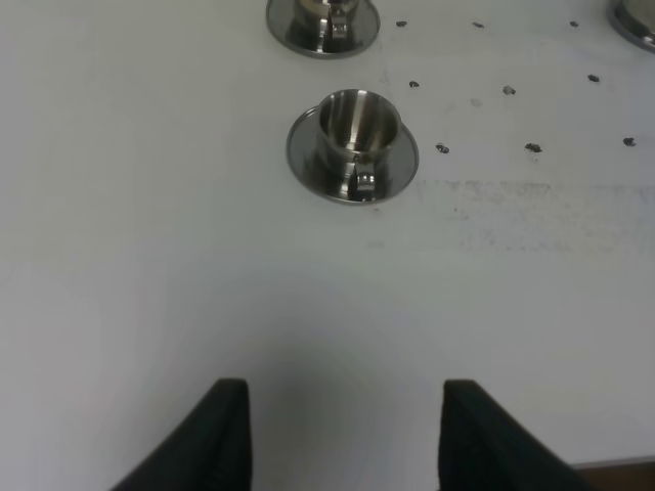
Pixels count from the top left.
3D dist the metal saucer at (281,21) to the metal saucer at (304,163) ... 5.7 inches.
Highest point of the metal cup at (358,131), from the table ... 1.6 inches.
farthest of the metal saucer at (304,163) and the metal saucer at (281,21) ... The metal saucer at (281,21).
